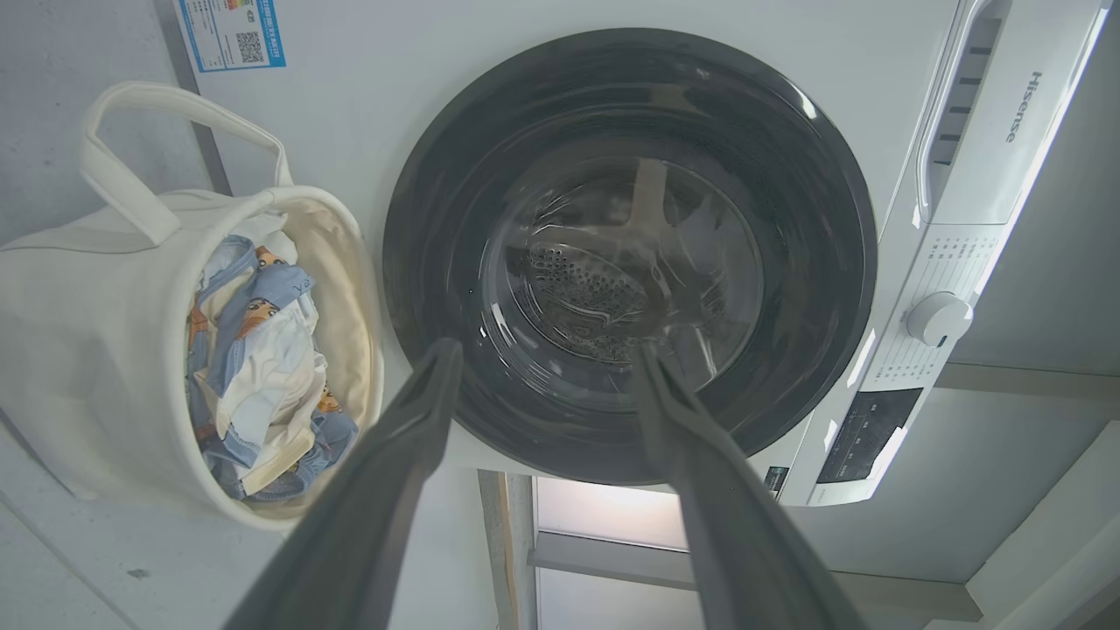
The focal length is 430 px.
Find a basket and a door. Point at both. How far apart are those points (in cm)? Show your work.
Basket: pixel (80, 350), depth ~ 26.6 cm
Door: pixel (822, 263), depth ~ 39.5 cm
Offset in the image plane ~ 55.7 cm
Depth offset = 39.5 - 26.6 = 12.9 cm
Total distance = sqrt(offset in the image plane**2 + depth offset**2) = sqrt(55.7**2 + 12.9**2) = 57.2 cm
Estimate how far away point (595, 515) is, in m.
1.852
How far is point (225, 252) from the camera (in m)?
0.359
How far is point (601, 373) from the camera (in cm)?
54.5
